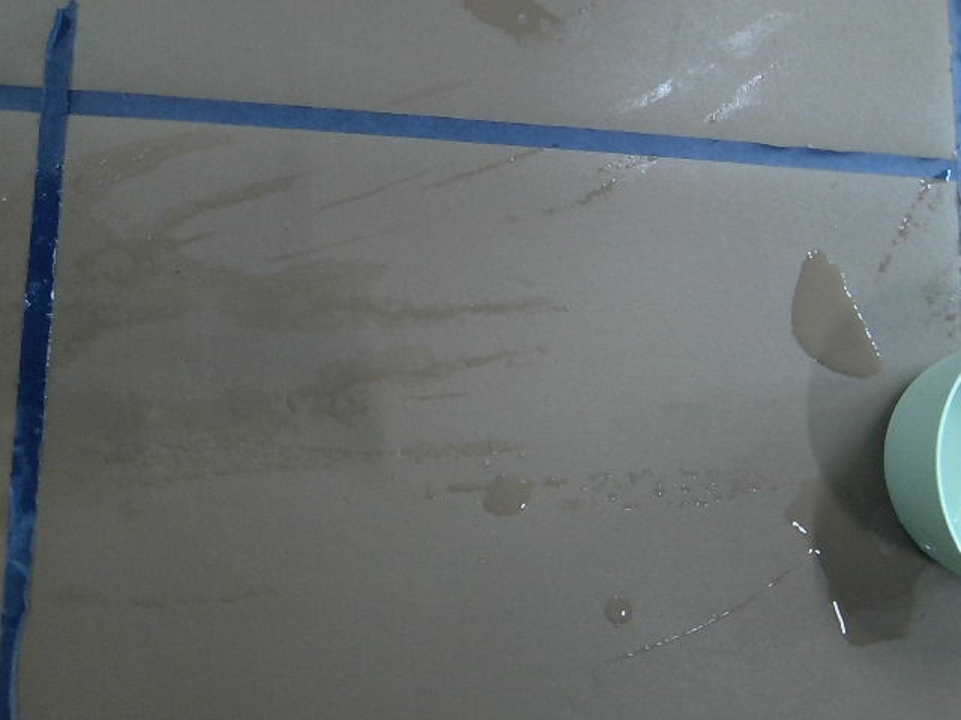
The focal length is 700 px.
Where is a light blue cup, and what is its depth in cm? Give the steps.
Pixel: (922, 443)
Opposite edges: (922, 374), (922, 548)
Apparent size = 548 - 374 = 174 px
True size ~ 7.3 cm
Distance from the camera = focal length * true size / apparent size = 700 * 7.3 / 174 = 29.4 cm
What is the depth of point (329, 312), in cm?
28.0
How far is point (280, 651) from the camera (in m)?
0.27
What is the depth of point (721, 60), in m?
0.31
